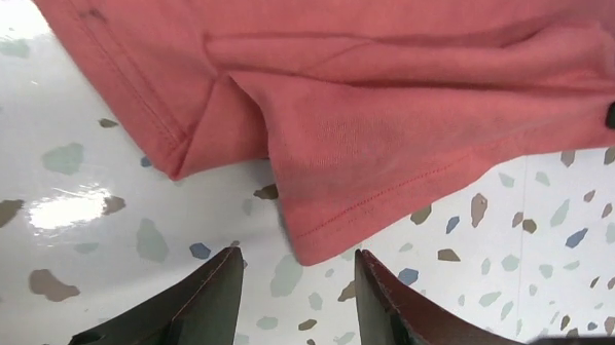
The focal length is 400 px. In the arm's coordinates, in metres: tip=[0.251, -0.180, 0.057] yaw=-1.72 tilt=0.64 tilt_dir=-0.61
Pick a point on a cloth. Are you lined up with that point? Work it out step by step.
Cloth: at (389, 69)
Spot straight below the gripper: (269, 215)
Gap right in the picture ≈ 0.051 m
Gap up in the picture ≈ 0.067 m
Picture right, in the arm's axes = (cos(yaw), sin(yaw)) = (cos(-1.72), sin(-1.72)) = (-0.149, -0.989)
Picture up, in the arm's axes = (-sin(yaw), cos(yaw)) = (0.989, -0.149)
Move = gap right × picture right + gap up × picture up = 0.051 × (-0.149, -0.989) + 0.067 × (0.989, -0.149) = (0.059, -0.060) m
Goal = tip + move = (0.251, -0.180) + (0.059, -0.060) = (0.310, -0.240) m
Distance to move = √(0.059² + (-0.060)²) = 0.084 m
Lined up (within 0.02 m)? 0.084 ≥ 0.02, so no
